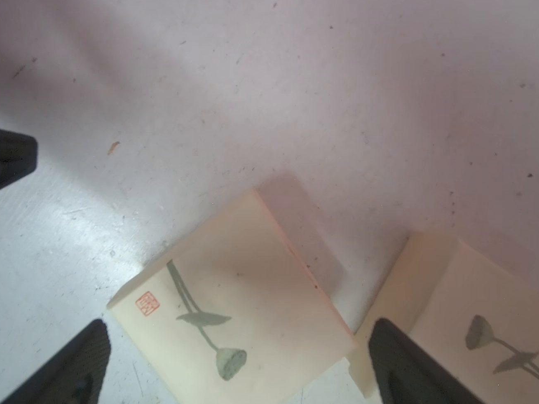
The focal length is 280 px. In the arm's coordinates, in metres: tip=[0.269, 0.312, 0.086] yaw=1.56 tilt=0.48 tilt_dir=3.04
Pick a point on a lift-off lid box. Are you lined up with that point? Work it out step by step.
Lift-off lid box: at (231, 307)
Where the gripper would land: (238, 292)
Error right in the image ~ -0.003 m
Error up in the image ~ -0.007 m
Image right, in the arm's axes = (cos(yaw), sin(yaw)) = (cos(1.56), sin(1.56)) = (0.011, 1.000)
Image up, in the arm's axes = (-sin(yaw), cos(yaw)) = (-1.000, 0.011)
Move = error right * image right + error up * image up = -0.003 * (0.011, 1.000) + (-0.007) * (-1.000, 0.011) = (0.007, -0.003) m
Goal = tip + move = (0.269, 0.312) + (0.007, -0.003) = (0.276, 0.309) m
Distance to move = sqrt(0.007**2 + (-0.003)**2) = 0.008 m
Lined up (within 0.02 m)? 0.008 < 0.02, so yes
